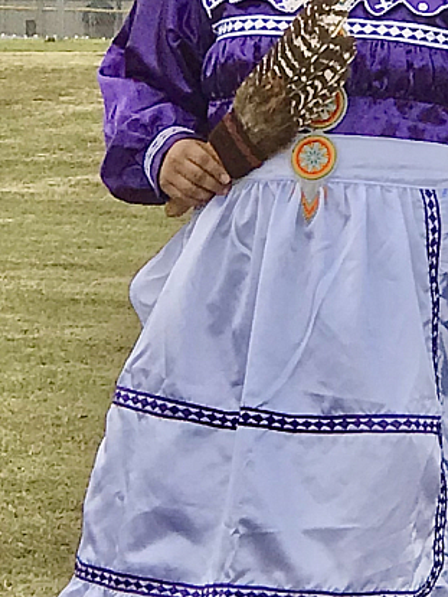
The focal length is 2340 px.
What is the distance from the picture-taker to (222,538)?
3.23 m

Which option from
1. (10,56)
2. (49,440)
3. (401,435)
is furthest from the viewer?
(10,56)

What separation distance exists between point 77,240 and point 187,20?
11251 mm

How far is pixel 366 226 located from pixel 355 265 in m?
0.06

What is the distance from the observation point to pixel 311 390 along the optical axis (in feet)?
10.6

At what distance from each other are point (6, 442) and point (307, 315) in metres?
4.27

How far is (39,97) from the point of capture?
21.2m

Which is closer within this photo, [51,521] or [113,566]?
[113,566]

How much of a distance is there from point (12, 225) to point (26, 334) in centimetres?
541

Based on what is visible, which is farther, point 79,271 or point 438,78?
point 79,271

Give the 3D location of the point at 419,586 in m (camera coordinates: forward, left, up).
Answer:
(3.24, -0.27, -0.40)

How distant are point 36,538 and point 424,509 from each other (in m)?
2.79

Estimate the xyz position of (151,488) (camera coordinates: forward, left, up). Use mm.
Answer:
(3293, 101, -266)

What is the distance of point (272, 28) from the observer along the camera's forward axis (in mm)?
3367

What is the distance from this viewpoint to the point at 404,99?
3334mm

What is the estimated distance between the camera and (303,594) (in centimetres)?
320

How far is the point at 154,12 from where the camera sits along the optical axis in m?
3.53

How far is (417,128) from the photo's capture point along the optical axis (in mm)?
3340

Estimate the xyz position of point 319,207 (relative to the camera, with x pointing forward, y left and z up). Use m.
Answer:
(3.31, -0.13, 0.13)

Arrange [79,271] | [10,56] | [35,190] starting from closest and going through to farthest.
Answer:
[79,271] → [35,190] → [10,56]

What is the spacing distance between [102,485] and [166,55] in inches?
26.1

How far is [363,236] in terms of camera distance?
10.7ft
